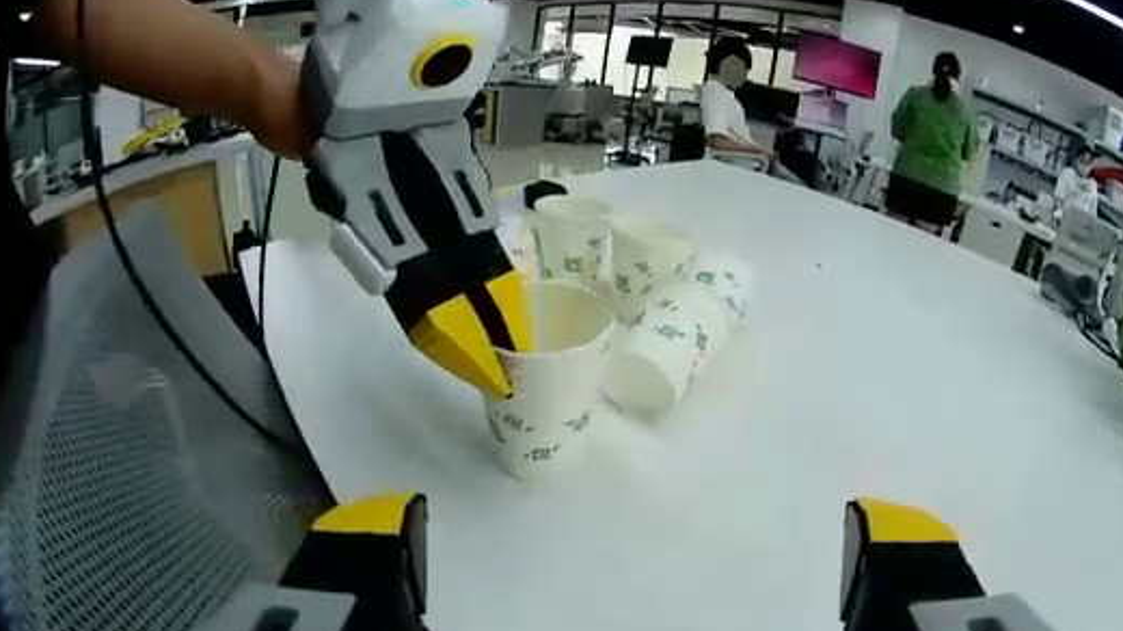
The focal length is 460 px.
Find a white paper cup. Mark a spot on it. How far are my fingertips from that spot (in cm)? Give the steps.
Where the fingertips would meet: pixel (670, 469), depth ≈ 12.8 cm
White paper cup: pixel (685, 327), depth ≈ 30.0 cm
Forward = object depth - fingertip depth = 30.0 - 12.8 = 17.2 cm
Right of the fingertips ≈ 2.4 cm
Down from the fingertips ≈ -2.7 cm
Straight-line distance = √(forward² + right² + down²) = √(17.2² + 2.4² + (-2.7)²) = 17.6 cm
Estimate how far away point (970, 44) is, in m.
3.44
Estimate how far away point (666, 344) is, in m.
0.28
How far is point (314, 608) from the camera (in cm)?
4.7
